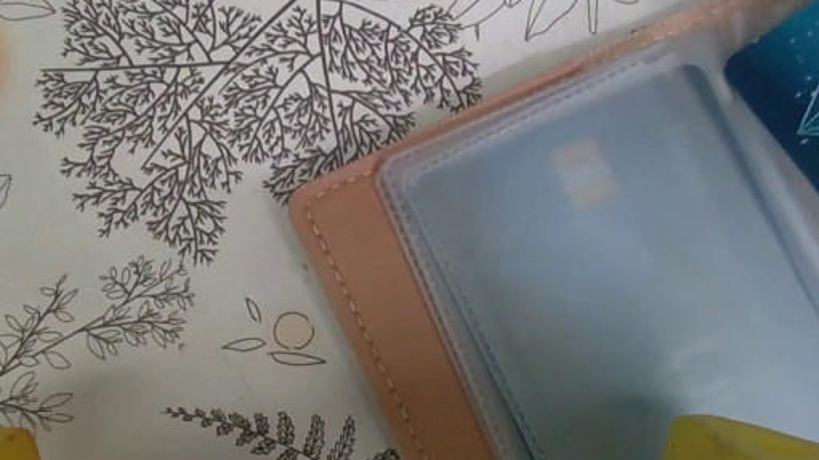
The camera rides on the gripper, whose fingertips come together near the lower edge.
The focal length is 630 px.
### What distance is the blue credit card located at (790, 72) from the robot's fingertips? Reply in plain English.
The distance from the fingertips to the blue credit card located at (790, 72) is 9.7 cm.

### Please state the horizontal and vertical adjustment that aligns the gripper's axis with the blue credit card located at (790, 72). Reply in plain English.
The alignment correction needed for the blue credit card located at (790, 72) in the gripper's frame is 7.5 cm right and 4.9 cm up.

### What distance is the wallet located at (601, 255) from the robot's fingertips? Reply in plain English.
The distance from the fingertips to the wallet located at (601, 255) is 5.9 cm.

